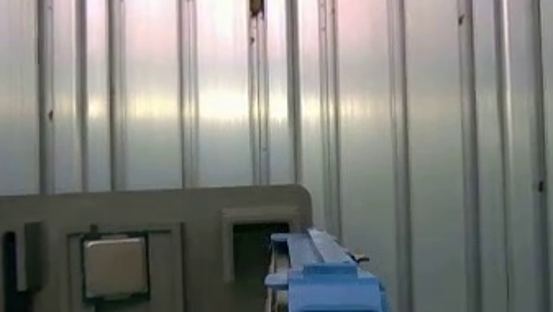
Could you tell me the width of the small square silver CPU chip?
=> 1.3 in
